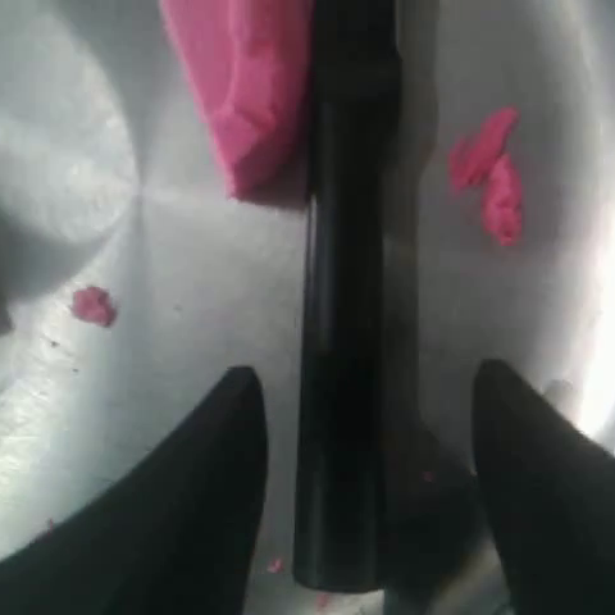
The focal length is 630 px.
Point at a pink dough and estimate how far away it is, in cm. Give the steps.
Location: (94, 306)
Opposite edges: (73, 300), (115, 311)
Span in the image = √((115 − 73)² + (311 − 300)²) = 43 px
Real span ≈ 1.1 cm
Depth = focal length × real span ÷ span in the image = 630 × 1.1 ÷ 43 = 16.1 cm
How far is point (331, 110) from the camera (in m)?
0.146
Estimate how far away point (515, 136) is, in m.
0.157
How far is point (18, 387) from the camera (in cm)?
16.3
